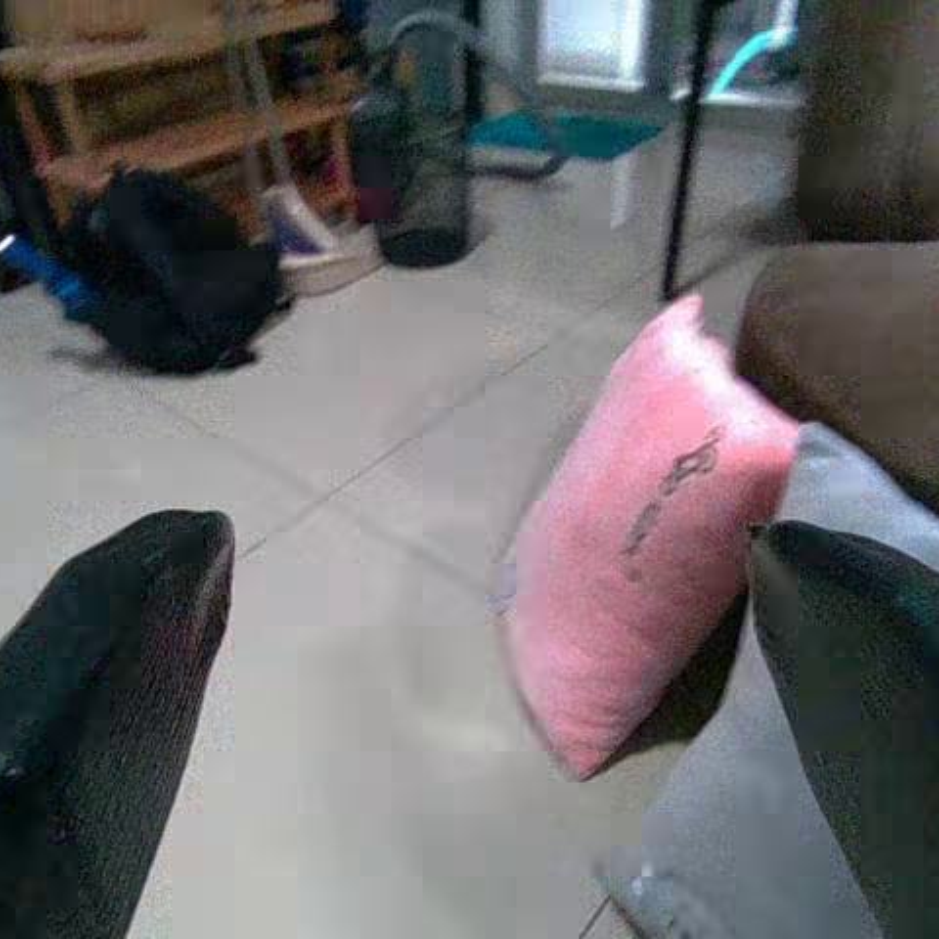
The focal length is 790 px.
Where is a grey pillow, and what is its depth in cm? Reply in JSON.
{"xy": [738, 846], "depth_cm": 49.8}
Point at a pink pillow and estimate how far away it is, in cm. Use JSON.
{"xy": [632, 542], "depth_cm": 62.2}
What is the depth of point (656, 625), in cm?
63.2
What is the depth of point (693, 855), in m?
0.53
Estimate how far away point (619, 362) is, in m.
0.72
